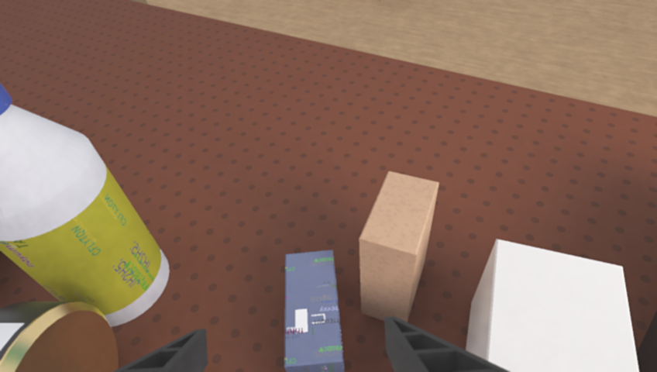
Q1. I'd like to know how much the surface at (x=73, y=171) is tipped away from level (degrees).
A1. ~59 deg

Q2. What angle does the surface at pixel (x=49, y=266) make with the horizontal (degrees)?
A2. ~90 deg

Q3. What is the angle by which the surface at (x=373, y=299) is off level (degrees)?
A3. ~90 deg

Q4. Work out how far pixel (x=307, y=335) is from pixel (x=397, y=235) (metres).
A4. ~0.071 metres

